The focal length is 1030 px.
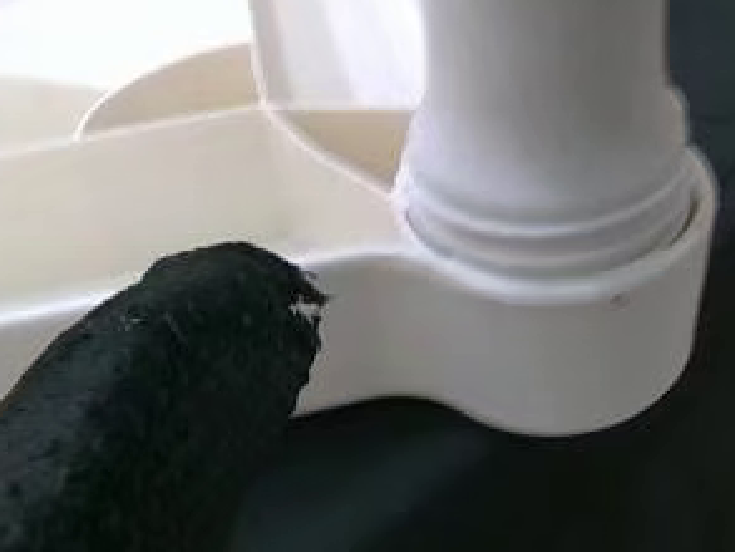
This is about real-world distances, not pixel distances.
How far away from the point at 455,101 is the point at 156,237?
64 millimetres

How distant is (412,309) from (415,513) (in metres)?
0.030

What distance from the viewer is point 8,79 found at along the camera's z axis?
0.626 feet

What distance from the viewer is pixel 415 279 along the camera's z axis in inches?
5.33

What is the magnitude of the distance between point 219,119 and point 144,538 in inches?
3.83

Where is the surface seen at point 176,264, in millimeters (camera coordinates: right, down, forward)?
(-17, -1, 96)

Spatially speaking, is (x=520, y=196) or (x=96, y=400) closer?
(x=96, y=400)

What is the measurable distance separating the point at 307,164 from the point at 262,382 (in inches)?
2.70

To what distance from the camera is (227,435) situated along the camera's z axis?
0.084m

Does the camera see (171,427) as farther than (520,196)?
No

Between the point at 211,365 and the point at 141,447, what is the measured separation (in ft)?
0.041

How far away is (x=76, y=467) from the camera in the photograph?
2.63 inches

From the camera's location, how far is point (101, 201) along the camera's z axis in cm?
16.4

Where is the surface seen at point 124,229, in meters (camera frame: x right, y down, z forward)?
(-0.038, -0.008, 0.168)

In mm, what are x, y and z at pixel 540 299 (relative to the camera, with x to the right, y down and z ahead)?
(22, 3, 127)

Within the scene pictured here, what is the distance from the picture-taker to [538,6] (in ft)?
0.372

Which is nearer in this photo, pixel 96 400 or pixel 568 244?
pixel 96 400

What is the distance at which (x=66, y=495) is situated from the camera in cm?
6.5

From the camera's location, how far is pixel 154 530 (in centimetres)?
7.2

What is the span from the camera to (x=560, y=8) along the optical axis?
0.113 meters
